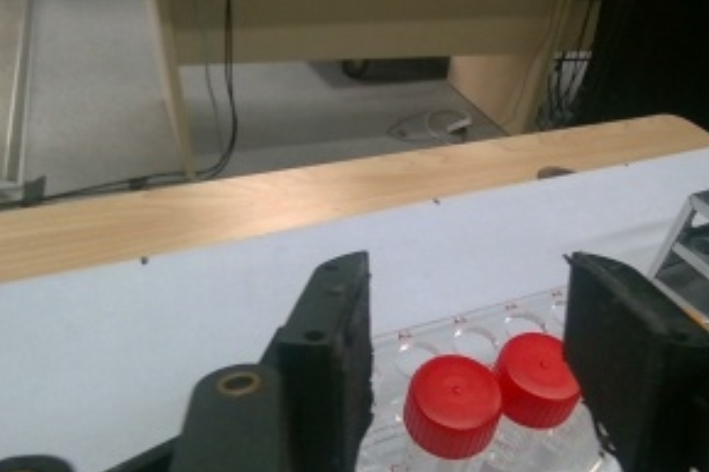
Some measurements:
What gripper opening do I need for the red cap at pixel x=453, y=402 in cm?

2 centimeters

Estimate how far from the lens the red cap at pixel x=453, y=402 is.
1: 18 centimeters
2: 11 centimeters

2

